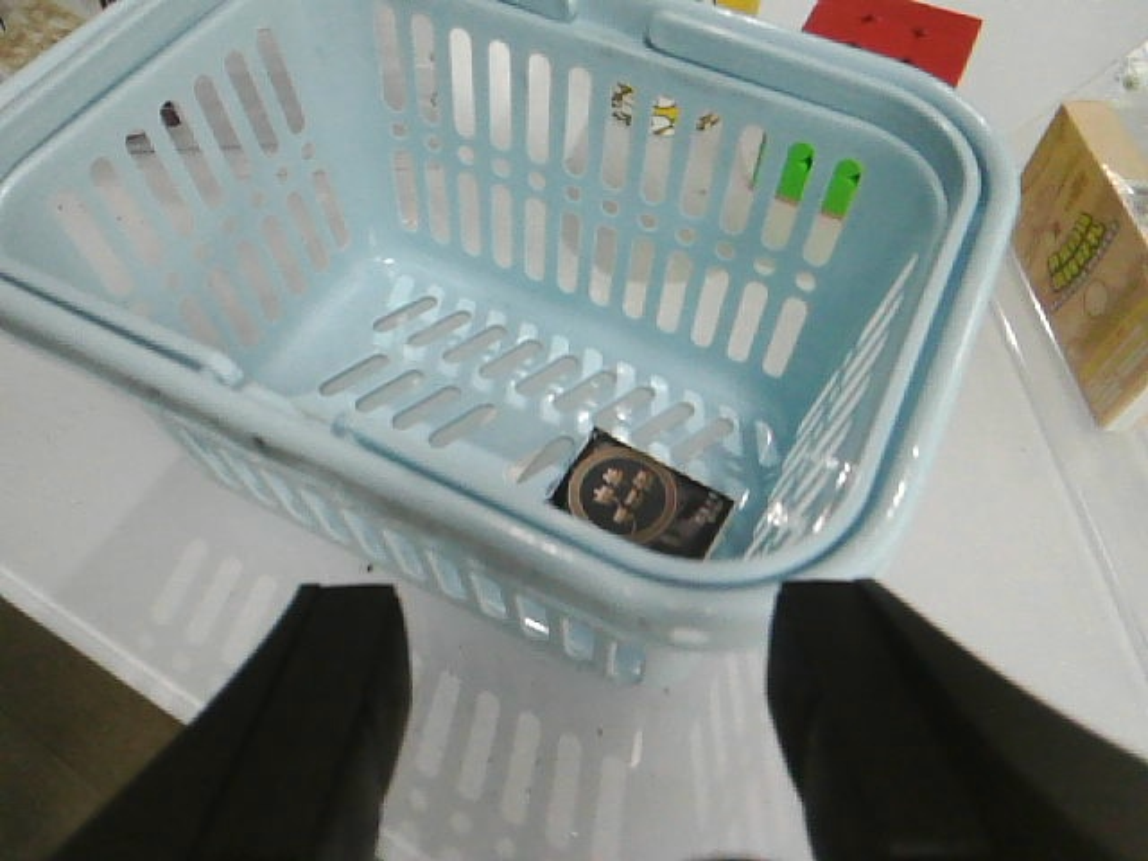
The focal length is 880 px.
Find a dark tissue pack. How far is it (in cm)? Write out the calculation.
Position in the image: (639, 501)
Edges: (572, 465), (715, 540)
Apparent size = √((715 − 572)² + (540 − 465)²) = 161 px
Actual size ≈ 7.1 cm
Distance from the camera = focal length × actual size / apparent size = 880 × 7.1 / 161 = 38.8 cm
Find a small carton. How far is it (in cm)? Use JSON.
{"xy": [1087, 260], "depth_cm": 44.6}
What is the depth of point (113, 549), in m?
0.407
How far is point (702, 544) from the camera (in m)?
0.385
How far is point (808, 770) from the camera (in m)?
0.098
